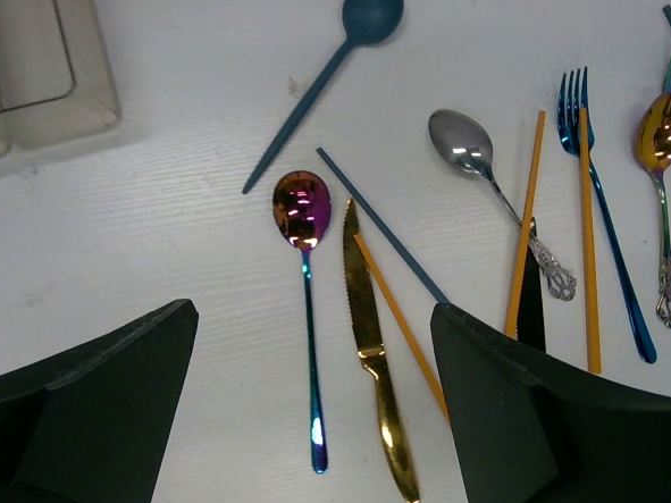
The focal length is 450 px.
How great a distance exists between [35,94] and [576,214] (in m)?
0.39

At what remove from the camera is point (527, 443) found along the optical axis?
7.9cm

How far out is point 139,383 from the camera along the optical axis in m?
0.11

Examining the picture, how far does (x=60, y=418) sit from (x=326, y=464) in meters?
0.26

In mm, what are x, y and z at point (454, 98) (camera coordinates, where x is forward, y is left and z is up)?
(315, -84, 108)

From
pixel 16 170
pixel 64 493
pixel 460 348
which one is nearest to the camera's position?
pixel 64 493

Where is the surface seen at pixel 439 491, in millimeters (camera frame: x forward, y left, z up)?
(307, -74, -169)

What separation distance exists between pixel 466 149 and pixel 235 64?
17.0cm

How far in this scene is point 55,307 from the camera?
0.30 metres

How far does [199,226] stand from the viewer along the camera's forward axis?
30.6 cm

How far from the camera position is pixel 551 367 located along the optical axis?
89 millimetres

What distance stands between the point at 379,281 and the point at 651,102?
23.4 centimetres

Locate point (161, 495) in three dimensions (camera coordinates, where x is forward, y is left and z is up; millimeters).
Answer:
(300, 121, -170)

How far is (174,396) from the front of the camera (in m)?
0.13

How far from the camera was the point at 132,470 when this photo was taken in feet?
0.34

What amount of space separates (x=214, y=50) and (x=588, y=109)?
0.881 feet

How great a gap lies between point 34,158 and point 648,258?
0.44 metres

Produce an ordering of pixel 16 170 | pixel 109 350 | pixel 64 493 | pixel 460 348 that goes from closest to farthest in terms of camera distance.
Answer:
pixel 64 493 → pixel 109 350 → pixel 460 348 → pixel 16 170

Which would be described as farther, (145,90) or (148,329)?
(145,90)

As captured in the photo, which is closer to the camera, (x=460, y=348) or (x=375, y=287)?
(x=460, y=348)

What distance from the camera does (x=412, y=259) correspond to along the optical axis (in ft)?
1.01

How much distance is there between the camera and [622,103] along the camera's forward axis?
31.9 centimetres

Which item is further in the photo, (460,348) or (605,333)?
(605,333)
